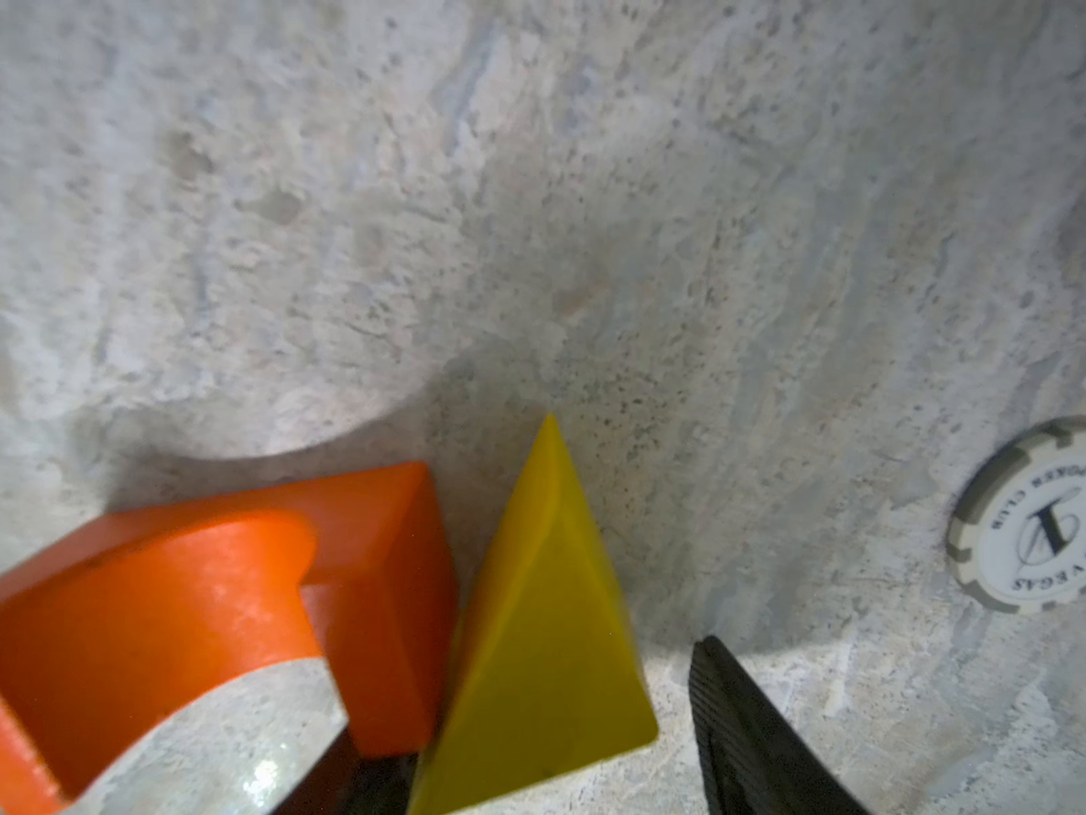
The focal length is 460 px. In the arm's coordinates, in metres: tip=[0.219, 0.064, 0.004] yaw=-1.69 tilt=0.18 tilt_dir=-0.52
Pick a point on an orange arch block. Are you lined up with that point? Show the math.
Orange arch block: pixel (172, 600)
Where the gripper would land: (550, 655)
Gap right in the image ≈ -0.057 m
Gap up in the image ≈ 0.030 m
Image right, in the arm's axes = (cos(yaw), sin(yaw)) = (cos(-1.69), sin(-1.69)) = (-0.119, -0.993)
Image up, in the arm's axes = (-sin(yaw), cos(yaw)) = (0.993, -0.119)
Move = gap right * image right + gap up * image up = -0.057 * (-0.119, -0.993) + 0.030 * (0.993, -0.119) = (0.037, 0.053) m
New position = tip + move = (0.219, 0.064) + (0.037, 0.053) = (0.256, 0.117) m
Length of the move = sqrt(0.037^2 + 0.053^2) = 0.065 m
Lined up (within 0.02 m)? 0.065 >= 0.02, so no
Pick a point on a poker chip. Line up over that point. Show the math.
Poker chip: pixel (1050, 514)
Where the gripper would land: (550, 655)
Gap right in the image ≈ 0.102 m
Gap up in the image ≈ 0.029 m
Image right, in the arm's axes = (cos(yaw), sin(yaw)) = (cos(-1.69), sin(-1.69)) = (-0.119, -0.993)
Image up, in the arm's axes = (-sin(yaw), cos(yaw)) = (0.993, -0.119)
Move = gap right * image right + gap up * image up = 0.102 * (-0.119, -0.993) + 0.029 * (0.993, -0.119) = (0.017, -0.105) m
New position = tip + move = (0.219, 0.064) + (0.017, -0.105) = (0.236, -0.041) m
Length of the move = sqrt(0.017^2 + (-0.105)^2) = 0.106 m
Lined up already (within 0.02 m)? 0.106 >= 0.02, so no
